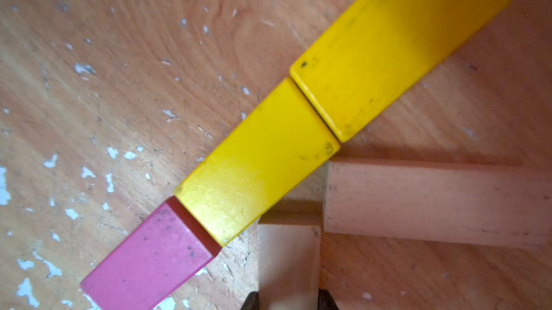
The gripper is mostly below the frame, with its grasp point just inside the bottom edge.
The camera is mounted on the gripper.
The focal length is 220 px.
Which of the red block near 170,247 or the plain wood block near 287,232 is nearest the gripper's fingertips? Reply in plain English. Looks like the plain wood block.
